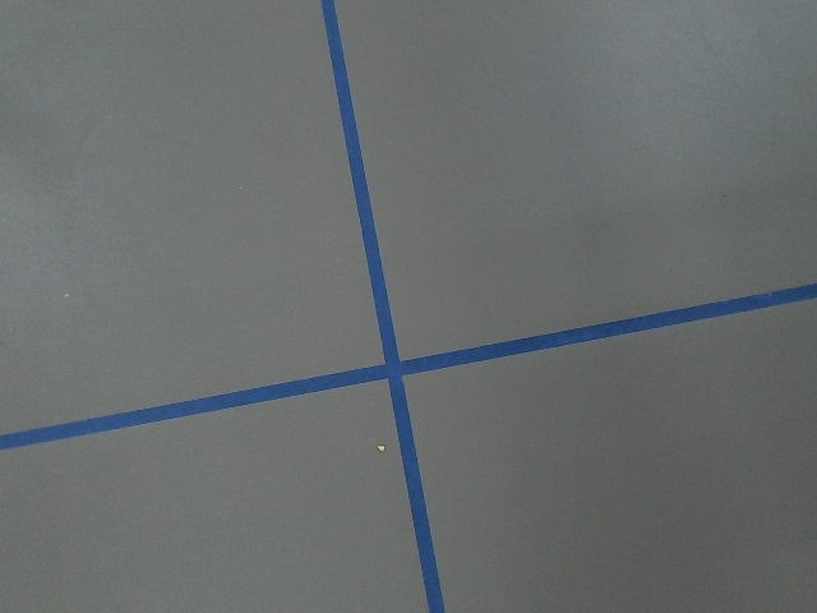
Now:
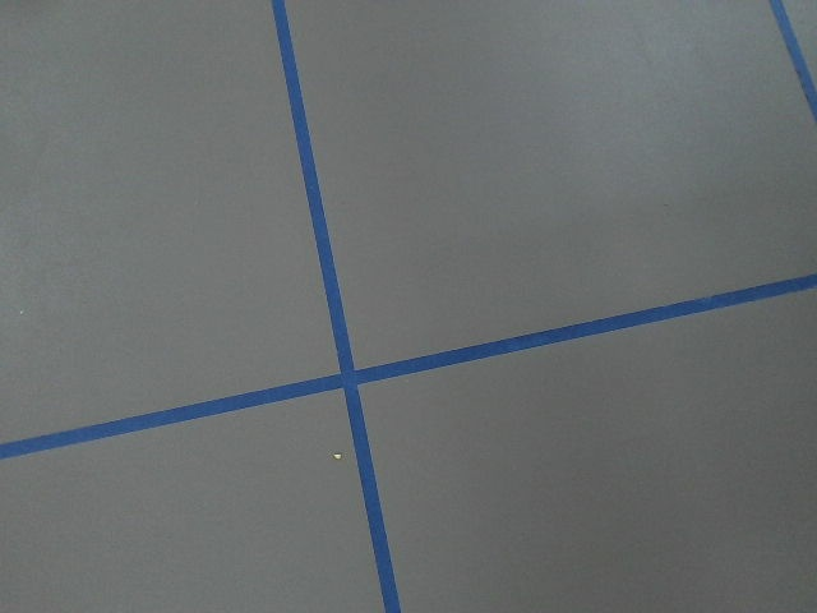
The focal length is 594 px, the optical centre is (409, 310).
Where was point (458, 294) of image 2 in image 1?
[506, 285]
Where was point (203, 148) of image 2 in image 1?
[248, 132]
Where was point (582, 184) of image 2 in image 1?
[637, 173]
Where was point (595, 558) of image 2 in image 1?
[644, 560]
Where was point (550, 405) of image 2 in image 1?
[600, 401]
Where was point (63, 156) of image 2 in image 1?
[107, 139]
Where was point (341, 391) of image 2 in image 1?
[385, 382]
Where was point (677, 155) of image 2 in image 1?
[737, 144]
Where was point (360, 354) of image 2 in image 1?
[405, 344]
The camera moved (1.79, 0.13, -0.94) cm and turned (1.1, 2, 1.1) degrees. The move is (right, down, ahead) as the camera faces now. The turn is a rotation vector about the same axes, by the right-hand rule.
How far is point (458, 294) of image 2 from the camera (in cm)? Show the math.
In image 1: (506, 285)
Lens distortion: small
Corrected for the turn = (506, 285) rotated by (-1.1, -2, -1.1) degrees = (484, 295)
Disparity in x = 484 - 458 = 26 px
Pixels from centre = 484 - 409 = 75 px
Depth = (focal length · move right - pixels from centre · move ahead) / disparity = (594 · 1.79 - 75 · (-0.94)) / 26 = (1063.26 - (-70.5)) / 26 = 1133.76 / 26 = 43.6 cm
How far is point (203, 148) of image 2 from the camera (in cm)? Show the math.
In image 1: (248, 132)
Lens distortion: small
Corrected for the turn = (248, 132) rotated by (-1.1, -2, -1.1) degrees = (223, 146)
Disparity in x = 223 - 203 = 20 px
Pixels from centre = 223 - 409 = -186 px
Depth = (focal length · move right - pixels from centre · move ahead) / disparity = (594 · 1.79 - (-186) · (-0.94)) / 20 = (1063.26 - 174.84) / 20 = 888.42 / 20 = 44.4 cm
